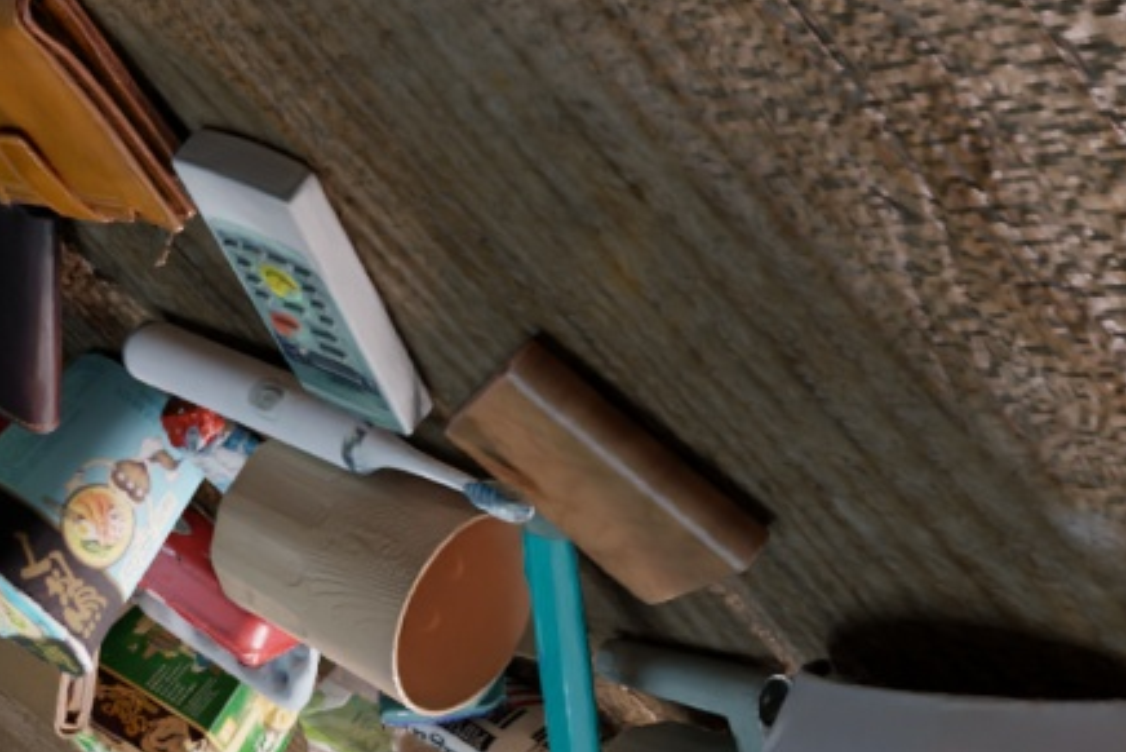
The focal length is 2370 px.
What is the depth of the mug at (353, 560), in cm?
93.8
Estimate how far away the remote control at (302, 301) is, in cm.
82.7
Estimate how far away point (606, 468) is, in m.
0.795
